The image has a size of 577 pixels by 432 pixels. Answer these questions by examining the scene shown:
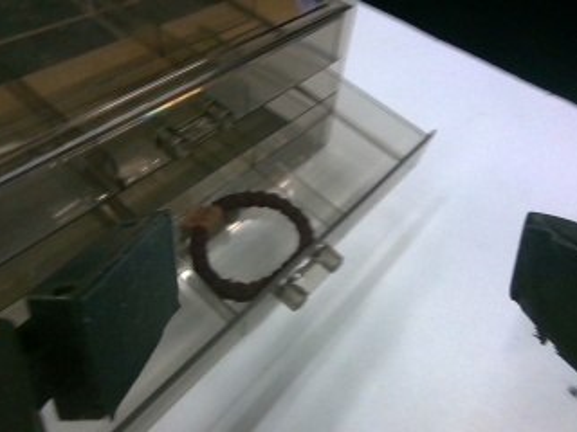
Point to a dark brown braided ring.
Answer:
[251, 245]

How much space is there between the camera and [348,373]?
197 mm

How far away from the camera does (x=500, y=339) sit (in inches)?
8.38

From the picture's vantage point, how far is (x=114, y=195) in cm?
16.1

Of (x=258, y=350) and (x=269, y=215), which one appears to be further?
(x=269, y=215)

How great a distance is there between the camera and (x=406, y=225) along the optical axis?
0.840 ft

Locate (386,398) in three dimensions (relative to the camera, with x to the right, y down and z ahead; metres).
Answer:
(0.049, 0.091, 0.191)

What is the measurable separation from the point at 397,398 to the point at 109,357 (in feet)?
0.54

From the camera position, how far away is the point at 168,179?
0.586ft

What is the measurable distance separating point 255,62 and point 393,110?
0.18 metres

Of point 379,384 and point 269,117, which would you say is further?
point 269,117

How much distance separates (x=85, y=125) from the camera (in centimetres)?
13.9

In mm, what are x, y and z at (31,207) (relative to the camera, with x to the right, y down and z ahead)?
(-86, -3, 135)

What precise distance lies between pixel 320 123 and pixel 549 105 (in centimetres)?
24.6

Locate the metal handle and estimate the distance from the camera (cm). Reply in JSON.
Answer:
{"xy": [309, 274], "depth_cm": 17.2}

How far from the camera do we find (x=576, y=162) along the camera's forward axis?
0.31m

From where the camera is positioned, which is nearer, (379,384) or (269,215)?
(379,384)

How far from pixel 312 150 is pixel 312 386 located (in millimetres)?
158

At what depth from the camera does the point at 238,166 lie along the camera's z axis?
0.700 ft
